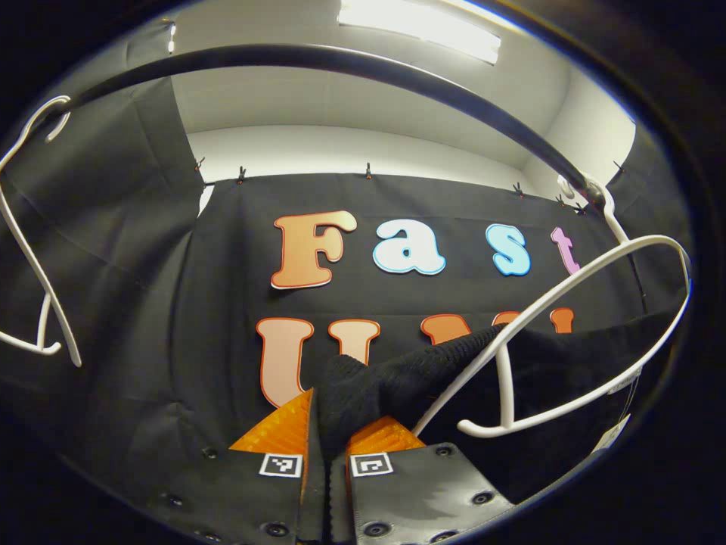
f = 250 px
If I'm looking through this camera, how far away is the point at (190, 320)?
=> roughly 591 mm
If I'm looking through this camera, how far away is the point at (448, 134)?
=> roughly 1549 mm
If I'm looking through this camera, how far away is the point at (261, 344)?
=> roughly 630 mm
If I'm looking through this camera, how far away is the point at (167, 431)?
=> roughly 349 mm
If I'm looking through this camera, how far away is the point at (215, 369)?
=> roughly 575 mm
If I'm looking through this camera, how far away is the point at (141, 346)?
=> roughly 407 mm
the depth at the point at (422, 386)?
=> roughly 135 mm
Compute the norm of the vector from the point at (448, 134) to the point at (167, 431).
=> roughly 2446 mm
